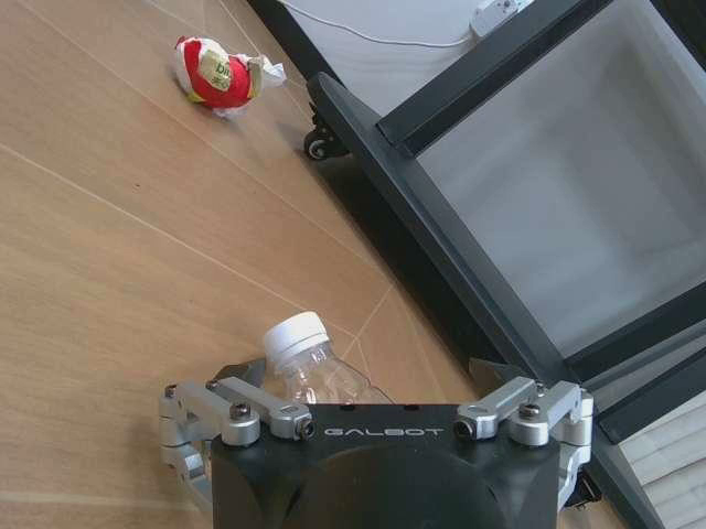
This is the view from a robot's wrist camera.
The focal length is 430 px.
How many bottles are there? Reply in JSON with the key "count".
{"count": 1}

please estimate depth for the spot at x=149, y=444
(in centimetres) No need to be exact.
16

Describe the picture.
A robot gripper is over a wood-look floor near a clear plastic bottle, with a crumpled red-and-white wrapper and a dark wheeled frame beyond it.

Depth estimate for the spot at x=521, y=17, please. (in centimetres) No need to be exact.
57

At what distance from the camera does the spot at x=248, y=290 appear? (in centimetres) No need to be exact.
27

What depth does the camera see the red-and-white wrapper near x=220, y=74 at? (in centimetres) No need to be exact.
35

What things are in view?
A clear bottle, a crumpled wrapper, a dark frame on a caster, a white cable, a power strip and a robot gripper.

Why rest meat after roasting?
Resting helps the meat hold on to its juices when it is cut.

